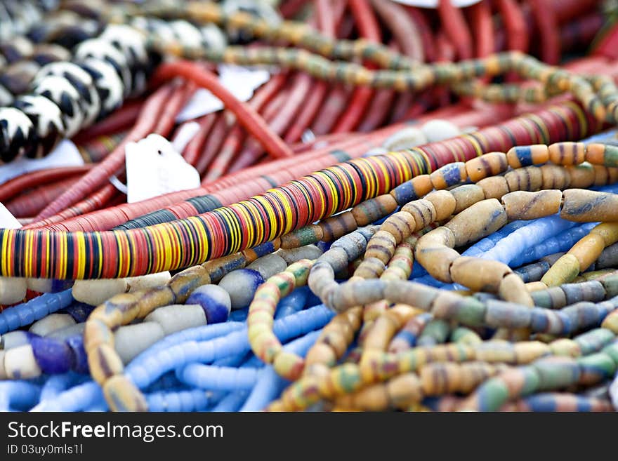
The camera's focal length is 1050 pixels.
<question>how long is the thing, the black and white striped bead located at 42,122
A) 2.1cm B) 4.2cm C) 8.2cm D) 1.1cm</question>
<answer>A)</answer>
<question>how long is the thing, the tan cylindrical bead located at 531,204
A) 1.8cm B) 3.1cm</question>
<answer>A)</answer>
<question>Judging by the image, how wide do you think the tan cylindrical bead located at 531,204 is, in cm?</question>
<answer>0.9cm</answer>
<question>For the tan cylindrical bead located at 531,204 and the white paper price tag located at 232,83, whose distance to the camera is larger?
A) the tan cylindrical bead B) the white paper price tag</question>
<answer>B)</answer>
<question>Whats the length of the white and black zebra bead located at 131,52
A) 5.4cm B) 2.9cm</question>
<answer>B)</answer>
